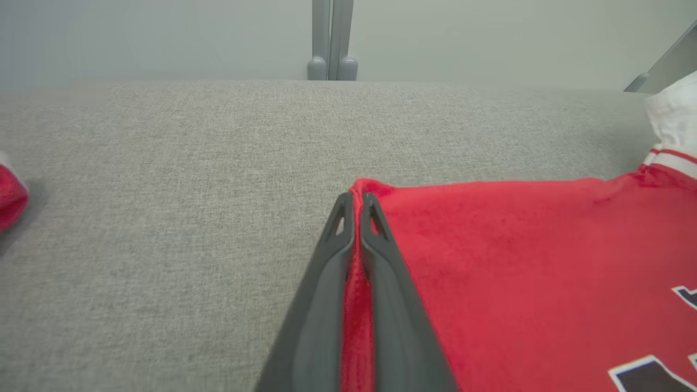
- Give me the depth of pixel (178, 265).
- 13 cm, roughly.
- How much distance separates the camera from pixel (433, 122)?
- About 23 cm from the camera.
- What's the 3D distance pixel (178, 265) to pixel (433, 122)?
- 21 cm
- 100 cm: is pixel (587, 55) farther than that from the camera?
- no
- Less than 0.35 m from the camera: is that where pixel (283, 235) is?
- yes
